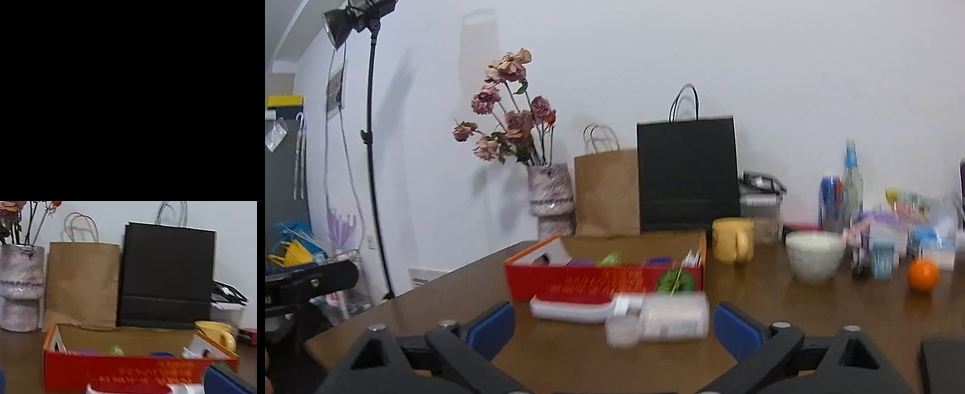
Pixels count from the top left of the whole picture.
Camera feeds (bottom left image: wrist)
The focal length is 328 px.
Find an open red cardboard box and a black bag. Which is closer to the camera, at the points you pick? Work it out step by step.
Open red cardboard box: at (129, 371), depth ~ 50.7 cm
Black bag: at (166, 275), depth ~ 87.9 cm
Comparison: 50.7 < 87.9
Answer: open red cardboard box
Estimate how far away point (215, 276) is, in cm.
99.6
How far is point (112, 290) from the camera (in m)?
0.912
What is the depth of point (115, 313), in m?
0.905
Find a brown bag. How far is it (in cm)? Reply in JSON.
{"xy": [83, 283], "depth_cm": 92.1}
